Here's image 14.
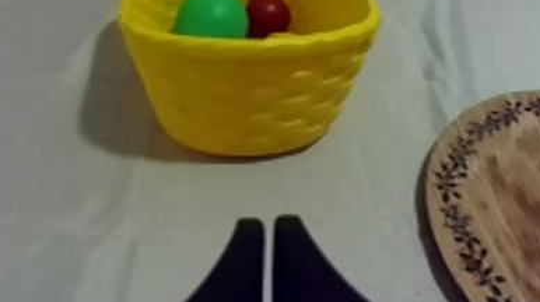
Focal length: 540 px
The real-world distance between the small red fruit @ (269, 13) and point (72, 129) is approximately 22.0cm.
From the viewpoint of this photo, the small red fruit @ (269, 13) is 52.1cm away.
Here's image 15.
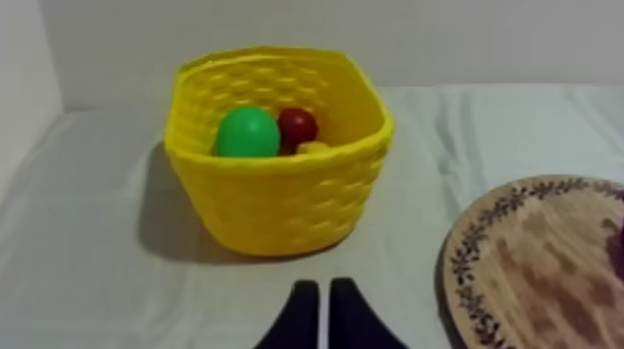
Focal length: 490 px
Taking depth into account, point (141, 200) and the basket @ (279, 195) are 21.3cm apart.
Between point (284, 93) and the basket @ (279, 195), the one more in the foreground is the basket @ (279, 195).
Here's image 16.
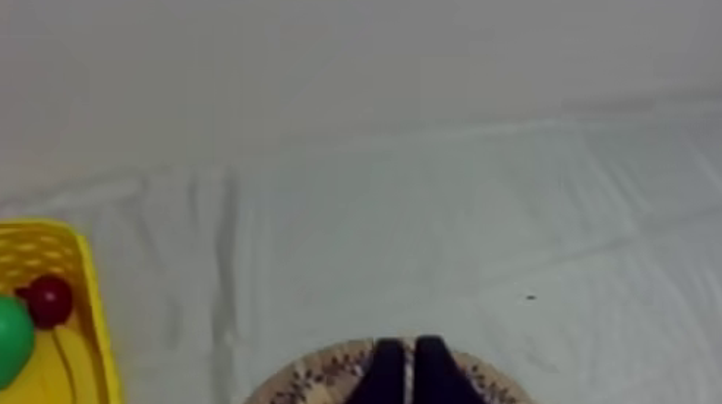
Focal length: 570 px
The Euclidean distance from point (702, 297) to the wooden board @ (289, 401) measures 50.9cm.
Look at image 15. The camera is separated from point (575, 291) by 37.3cm.
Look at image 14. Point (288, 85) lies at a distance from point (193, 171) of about 10.3cm.
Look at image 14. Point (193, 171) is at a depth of 42.1cm.
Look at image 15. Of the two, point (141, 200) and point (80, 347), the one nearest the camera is point (80, 347).
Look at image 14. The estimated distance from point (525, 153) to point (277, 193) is 21.5cm.
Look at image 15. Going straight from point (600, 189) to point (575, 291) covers 17.6cm.
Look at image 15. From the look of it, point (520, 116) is 64.2cm from the camera.
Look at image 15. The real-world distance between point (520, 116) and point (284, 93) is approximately 33.3cm.
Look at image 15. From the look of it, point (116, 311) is 39.2cm from the camera.
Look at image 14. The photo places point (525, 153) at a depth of 42.6cm.
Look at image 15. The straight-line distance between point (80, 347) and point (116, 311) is 4.8cm.
